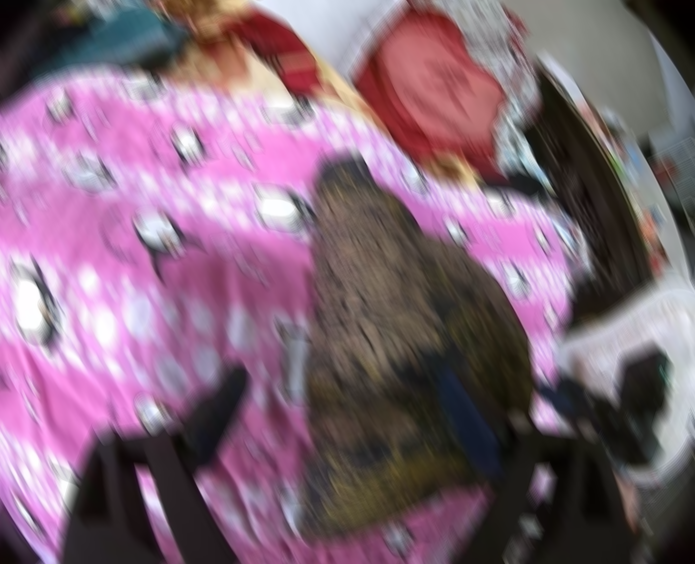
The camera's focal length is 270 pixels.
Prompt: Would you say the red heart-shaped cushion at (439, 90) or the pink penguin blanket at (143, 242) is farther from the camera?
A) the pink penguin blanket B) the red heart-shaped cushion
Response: B

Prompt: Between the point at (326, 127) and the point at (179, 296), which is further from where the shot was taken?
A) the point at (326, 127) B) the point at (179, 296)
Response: A

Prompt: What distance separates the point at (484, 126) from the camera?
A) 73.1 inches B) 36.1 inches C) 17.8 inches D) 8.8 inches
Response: C

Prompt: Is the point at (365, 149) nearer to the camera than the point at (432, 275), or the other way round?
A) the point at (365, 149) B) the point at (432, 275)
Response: B

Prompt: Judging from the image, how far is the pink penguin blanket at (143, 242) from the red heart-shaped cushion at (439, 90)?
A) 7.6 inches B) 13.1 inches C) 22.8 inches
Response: C

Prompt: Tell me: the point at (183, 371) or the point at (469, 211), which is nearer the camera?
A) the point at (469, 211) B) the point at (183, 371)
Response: B

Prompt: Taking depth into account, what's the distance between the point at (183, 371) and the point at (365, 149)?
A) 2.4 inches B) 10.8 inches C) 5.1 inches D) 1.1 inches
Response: B

